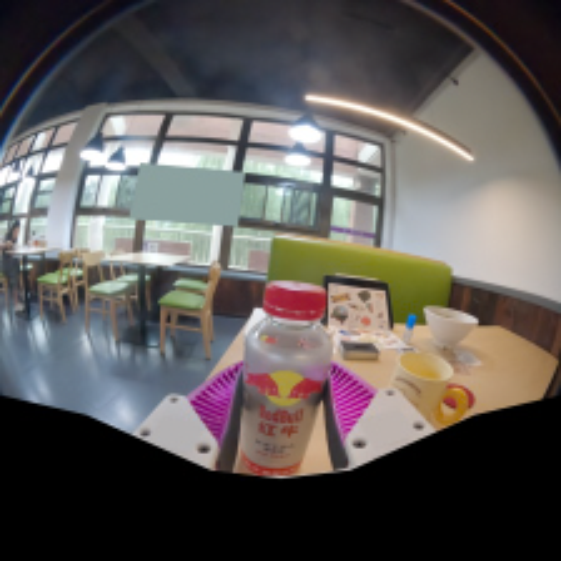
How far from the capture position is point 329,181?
2.95m

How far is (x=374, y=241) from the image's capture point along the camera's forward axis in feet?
10.30

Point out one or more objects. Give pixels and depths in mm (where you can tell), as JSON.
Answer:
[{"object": "printed card", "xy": [359, 306], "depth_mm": 688}, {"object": "white bowl", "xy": [452, 326], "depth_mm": 437}, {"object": "yellow cup", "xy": [429, 386], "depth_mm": 196}, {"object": "worktop", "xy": [514, 371]}]

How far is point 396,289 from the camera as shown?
1247mm

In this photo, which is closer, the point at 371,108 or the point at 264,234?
the point at 371,108

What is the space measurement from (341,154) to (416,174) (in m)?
1.28

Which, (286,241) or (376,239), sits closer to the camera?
(286,241)

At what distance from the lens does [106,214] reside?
2.31 meters

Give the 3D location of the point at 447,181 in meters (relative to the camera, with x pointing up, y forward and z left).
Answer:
(0.983, 1.537, -1.663)

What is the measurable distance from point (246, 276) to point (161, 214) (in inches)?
60.14

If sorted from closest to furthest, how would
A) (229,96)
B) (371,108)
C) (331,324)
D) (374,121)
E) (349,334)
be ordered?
(349,334) → (331,324) → (371,108) → (229,96) → (374,121)

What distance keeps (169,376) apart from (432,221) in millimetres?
2888

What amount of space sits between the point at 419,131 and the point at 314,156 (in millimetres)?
2209

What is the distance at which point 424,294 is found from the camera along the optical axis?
4.078 ft

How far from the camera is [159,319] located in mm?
2445

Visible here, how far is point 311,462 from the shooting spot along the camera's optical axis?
16.3 cm

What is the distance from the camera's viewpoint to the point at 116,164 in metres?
1.65

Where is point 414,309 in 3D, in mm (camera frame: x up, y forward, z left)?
(-200, 1252, -881)
